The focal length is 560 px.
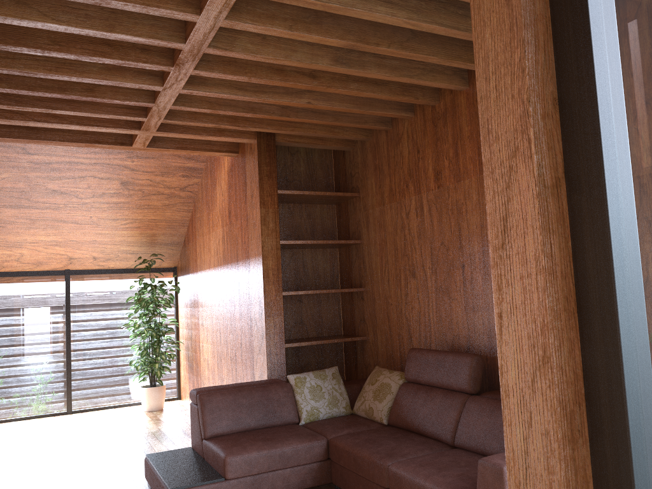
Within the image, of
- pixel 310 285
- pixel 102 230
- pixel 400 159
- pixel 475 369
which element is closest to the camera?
pixel 475 369

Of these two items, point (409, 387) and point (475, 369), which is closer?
point (475, 369)

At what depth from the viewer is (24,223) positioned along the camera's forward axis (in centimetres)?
546

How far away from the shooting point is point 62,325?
6.16 meters

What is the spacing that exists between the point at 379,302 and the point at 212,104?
1867mm

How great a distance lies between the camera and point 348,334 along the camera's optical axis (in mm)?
4697

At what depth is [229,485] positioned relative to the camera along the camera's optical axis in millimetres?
2982

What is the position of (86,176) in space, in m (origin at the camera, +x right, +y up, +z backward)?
(-2.29, 0.65, -5.20)

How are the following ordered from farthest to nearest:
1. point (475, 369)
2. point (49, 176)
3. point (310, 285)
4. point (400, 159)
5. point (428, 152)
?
point (49, 176) > point (310, 285) > point (400, 159) > point (428, 152) > point (475, 369)

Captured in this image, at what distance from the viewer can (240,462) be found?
3014mm

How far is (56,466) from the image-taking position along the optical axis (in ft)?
13.3

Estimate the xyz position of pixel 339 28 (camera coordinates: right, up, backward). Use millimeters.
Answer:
(21, 1021, -2635)

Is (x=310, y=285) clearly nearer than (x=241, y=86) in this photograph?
No

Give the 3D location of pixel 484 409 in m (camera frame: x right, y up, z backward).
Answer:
(0.74, -0.80, -2.80)

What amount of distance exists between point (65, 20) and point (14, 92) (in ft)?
2.99

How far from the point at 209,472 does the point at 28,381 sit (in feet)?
12.6

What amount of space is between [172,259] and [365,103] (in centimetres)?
377

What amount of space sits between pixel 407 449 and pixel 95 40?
2.51 m

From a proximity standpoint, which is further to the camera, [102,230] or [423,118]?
[102,230]

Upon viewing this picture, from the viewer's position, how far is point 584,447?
0.74 meters

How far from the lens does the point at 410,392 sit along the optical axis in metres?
3.37

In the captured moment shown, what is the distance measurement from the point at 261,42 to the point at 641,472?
253 centimetres

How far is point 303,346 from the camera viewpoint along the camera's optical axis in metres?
4.61
